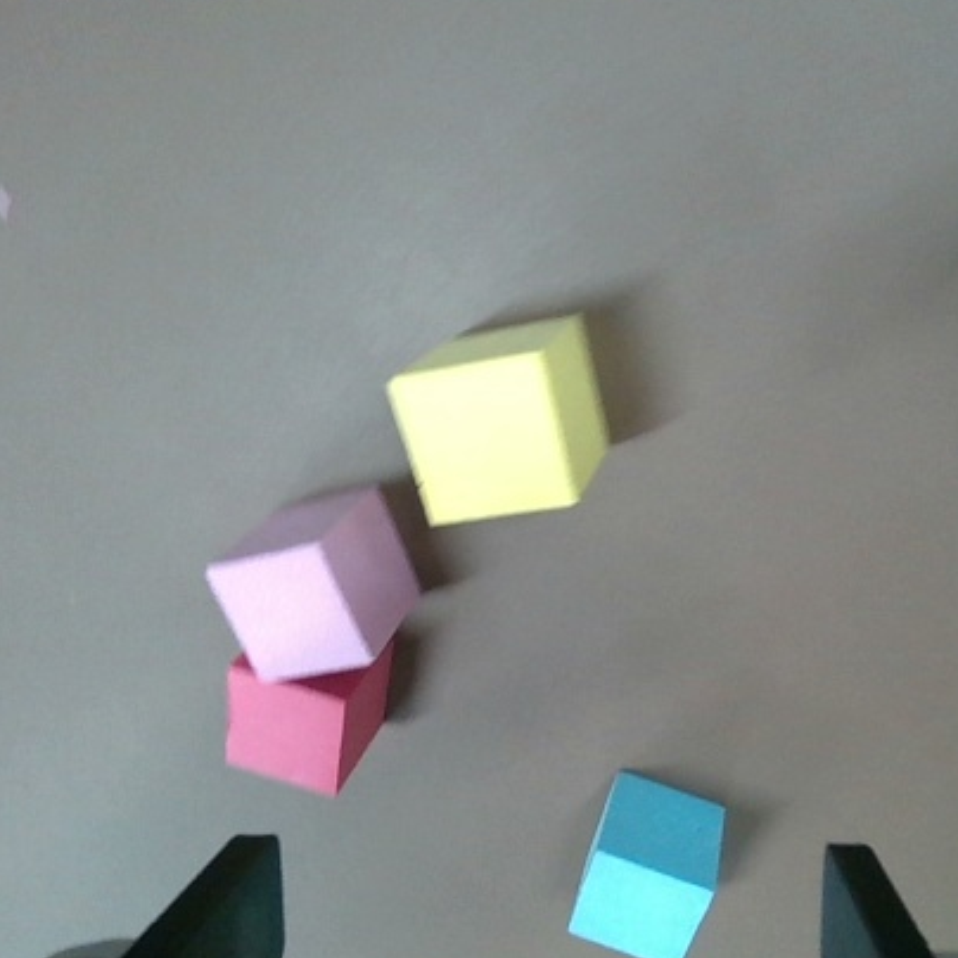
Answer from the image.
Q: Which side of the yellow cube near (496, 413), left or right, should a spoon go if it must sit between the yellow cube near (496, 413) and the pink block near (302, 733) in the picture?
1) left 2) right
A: 1
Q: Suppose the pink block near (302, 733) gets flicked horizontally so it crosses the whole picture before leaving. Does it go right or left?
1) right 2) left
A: 1
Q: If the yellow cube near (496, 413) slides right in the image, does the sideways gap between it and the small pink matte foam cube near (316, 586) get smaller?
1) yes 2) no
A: 2
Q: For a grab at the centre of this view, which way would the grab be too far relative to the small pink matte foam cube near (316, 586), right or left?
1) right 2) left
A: 1
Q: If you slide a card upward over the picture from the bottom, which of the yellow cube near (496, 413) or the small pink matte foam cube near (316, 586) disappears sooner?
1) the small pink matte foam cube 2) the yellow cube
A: 1
